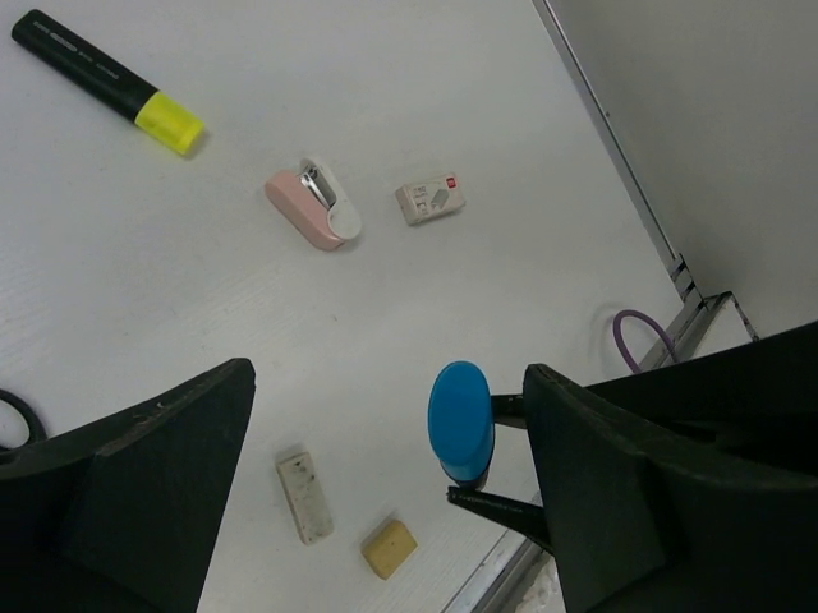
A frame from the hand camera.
1. Identify the one nearer the gripper fingertips: the pink-white correction tape or the yellow highlighter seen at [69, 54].
pink-white correction tape
2. The white eraser seen at [430, 198], relative to the gripper: left side or right side?
right
3. Going 30 cm along the direction the fingers point: short of the white eraser seen at [430, 198] still? Write 1 for yes and 0 for no.
0
4. Measure how far the beige eraser seen at [390, 548] is from the gripper's fingertips. In centimeters, please. Number only.
23.3
